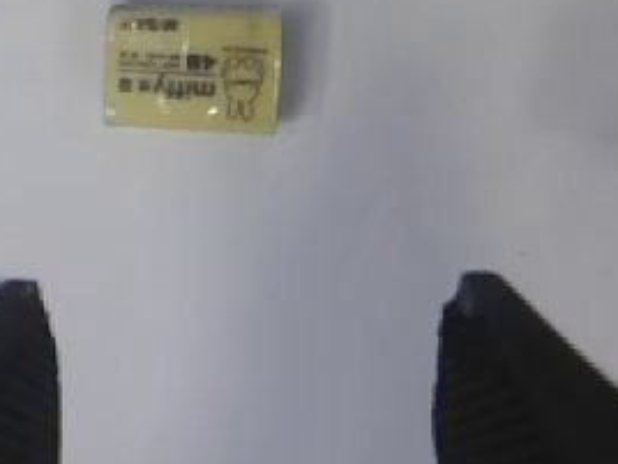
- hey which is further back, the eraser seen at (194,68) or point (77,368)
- point (77,368)
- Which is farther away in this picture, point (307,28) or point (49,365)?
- point (307,28)
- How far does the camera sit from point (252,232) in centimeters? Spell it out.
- twenty-two centimetres
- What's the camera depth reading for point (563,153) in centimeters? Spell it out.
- twenty-two centimetres
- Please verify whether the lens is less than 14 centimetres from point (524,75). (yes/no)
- no
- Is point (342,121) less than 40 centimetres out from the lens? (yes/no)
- yes
